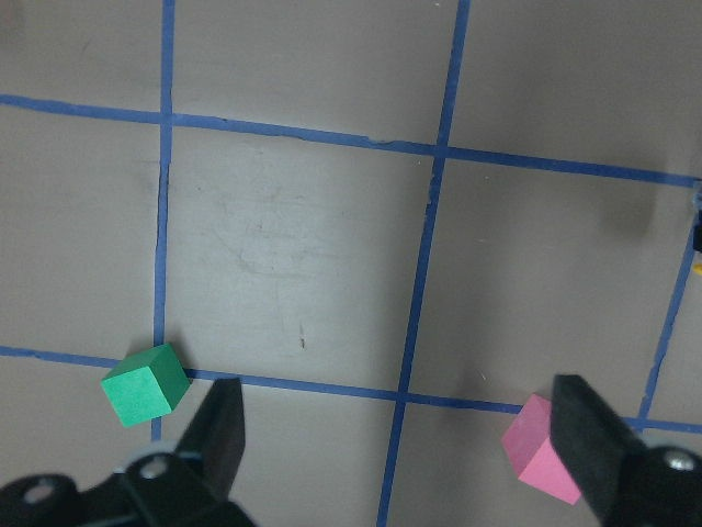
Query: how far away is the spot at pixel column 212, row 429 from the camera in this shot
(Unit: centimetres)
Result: ~11.6 cm
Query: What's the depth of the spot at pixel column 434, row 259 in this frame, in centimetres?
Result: ~46.9 cm
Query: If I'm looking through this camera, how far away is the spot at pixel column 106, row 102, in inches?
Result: ~17.3 in
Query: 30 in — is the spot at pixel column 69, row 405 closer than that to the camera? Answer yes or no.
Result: yes
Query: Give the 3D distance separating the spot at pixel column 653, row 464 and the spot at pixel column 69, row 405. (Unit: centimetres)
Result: ~54.5 cm
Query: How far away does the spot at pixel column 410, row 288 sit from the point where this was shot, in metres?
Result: ~0.476 m
